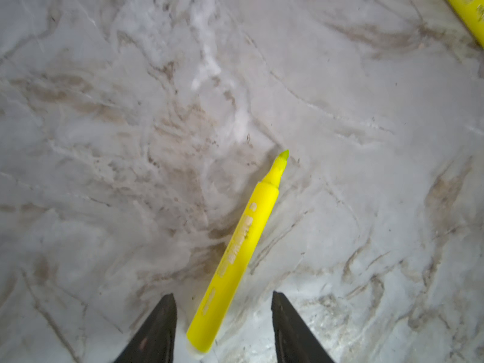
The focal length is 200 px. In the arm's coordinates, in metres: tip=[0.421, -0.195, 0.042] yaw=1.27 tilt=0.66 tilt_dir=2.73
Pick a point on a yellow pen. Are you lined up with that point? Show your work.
Yellow pen: pixel (240, 245)
Where the gripper would land, going straight down: (221, 297)
Offset right in the picture: about 0.011 m
Offset up in the picture: about 0.025 m
Picture right, in the arm's axes = (cos(yaw), sin(yaw)) = (cos(1.27), sin(1.27)) = (0.296, 0.955)
Picture up, in the arm's axes = (-sin(yaw), cos(yaw)) = (-0.955, 0.296)
Move = offset right * picture right + offset up * picture up = 0.011 * (0.296, 0.955) + 0.025 * (-0.955, 0.296) = (-0.021, 0.018) m
Goal = tip + move = (0.421, -0.195) + (-0.021, 0.018) = (0.400, -0.177) m
Distance to move = sqrt((-0.021)^2 + 0.018^2) = 0.028 m
Lined up (within 0.02 m)? 0.028 >= 0.02, so no
